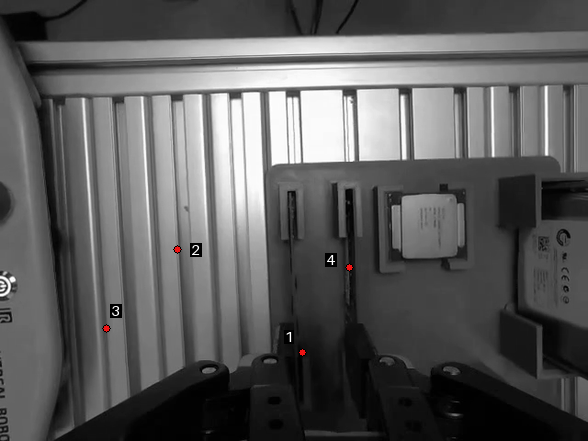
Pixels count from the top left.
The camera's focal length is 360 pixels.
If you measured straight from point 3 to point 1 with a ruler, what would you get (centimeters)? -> 14
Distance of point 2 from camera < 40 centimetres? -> yes
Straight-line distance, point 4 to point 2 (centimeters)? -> 12
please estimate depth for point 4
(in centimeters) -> 24
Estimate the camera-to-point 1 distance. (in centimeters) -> 25
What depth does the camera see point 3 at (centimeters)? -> 25
